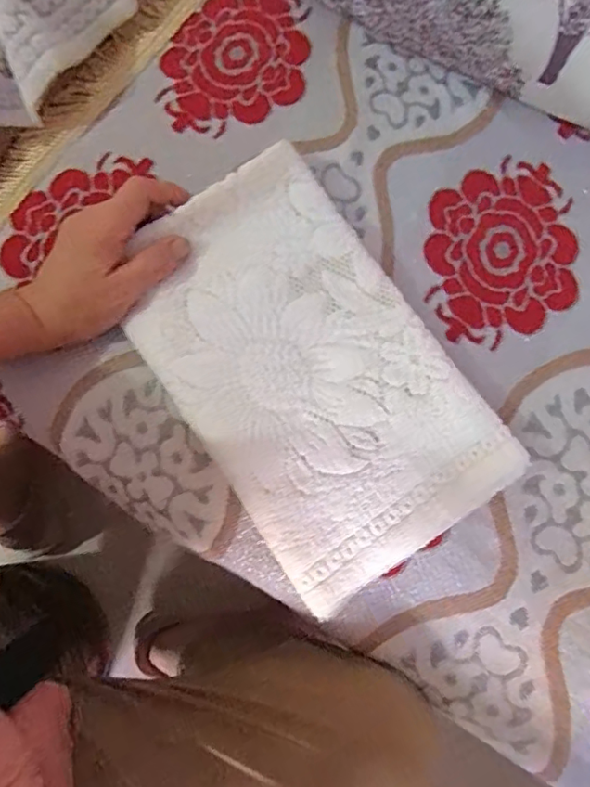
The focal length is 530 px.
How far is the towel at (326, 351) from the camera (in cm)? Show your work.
Endpoints: (178, 208), (426, 545)
True size ~ 30.4 cm
Size in pixels = sqrt((426 - 178)**2 + (545 - 208)**2) = 418 px
Depth = focal length * true size / size in pixels = 530 * 30.4 / 418 = 38.5 cm
